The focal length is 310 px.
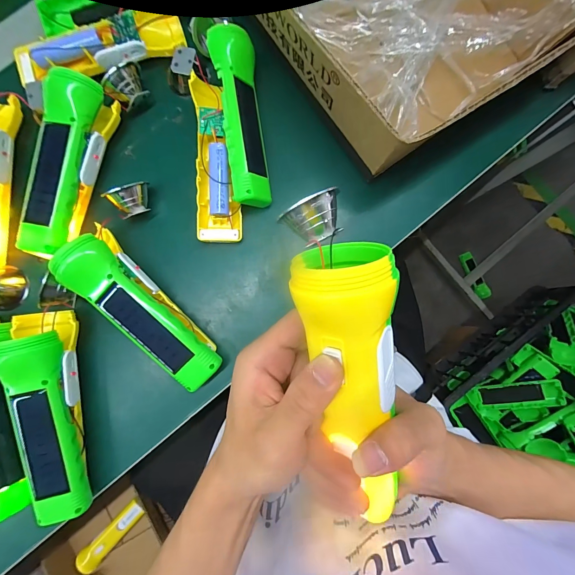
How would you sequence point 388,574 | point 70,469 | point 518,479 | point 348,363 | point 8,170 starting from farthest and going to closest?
point 8,170 → point 70,469 → point 518,479 → point 388,574 → point 348,363

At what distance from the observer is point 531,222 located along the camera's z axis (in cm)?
110.8

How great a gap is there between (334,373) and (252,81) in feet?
0.956

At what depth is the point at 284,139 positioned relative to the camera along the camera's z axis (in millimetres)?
335

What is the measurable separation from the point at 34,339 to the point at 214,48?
302 mm

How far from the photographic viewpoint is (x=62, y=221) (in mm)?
274

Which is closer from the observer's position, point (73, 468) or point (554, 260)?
point (73, 468)

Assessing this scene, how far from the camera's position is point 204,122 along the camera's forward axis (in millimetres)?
289

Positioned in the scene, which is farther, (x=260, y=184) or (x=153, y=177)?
(x=153, y=177)

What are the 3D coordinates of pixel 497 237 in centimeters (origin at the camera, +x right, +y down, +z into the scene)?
(74.0, -17.5, 109.4)

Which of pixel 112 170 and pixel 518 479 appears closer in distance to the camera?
pixel 518 479

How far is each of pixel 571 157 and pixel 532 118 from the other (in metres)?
0.959

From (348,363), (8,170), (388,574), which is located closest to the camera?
(348,363)

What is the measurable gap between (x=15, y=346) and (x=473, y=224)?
1.225 meters

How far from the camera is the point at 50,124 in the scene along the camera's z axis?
274 millimetres

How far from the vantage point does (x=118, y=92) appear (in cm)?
29.5

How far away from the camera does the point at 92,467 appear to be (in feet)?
0.941

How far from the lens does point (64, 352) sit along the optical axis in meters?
0.271

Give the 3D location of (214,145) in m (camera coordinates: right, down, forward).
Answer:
(-0.068, -0.132, 0.287)

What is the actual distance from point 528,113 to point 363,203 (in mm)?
203

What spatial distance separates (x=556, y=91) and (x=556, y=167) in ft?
3.226

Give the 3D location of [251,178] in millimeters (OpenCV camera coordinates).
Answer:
(-33, -99, 282)

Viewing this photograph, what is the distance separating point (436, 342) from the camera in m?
1.109
